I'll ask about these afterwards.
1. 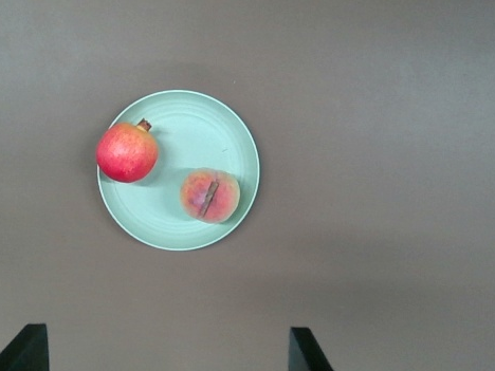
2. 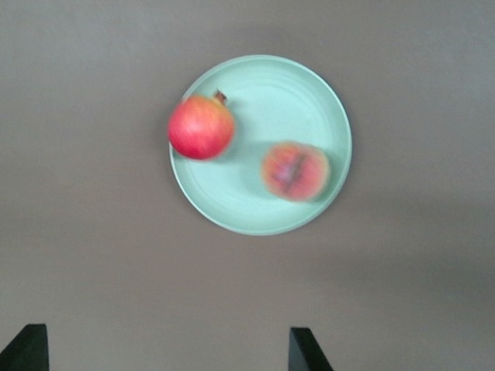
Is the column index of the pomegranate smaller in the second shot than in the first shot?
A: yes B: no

B

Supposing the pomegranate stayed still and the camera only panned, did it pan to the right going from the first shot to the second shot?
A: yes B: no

B

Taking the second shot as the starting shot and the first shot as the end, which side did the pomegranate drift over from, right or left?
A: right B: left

A

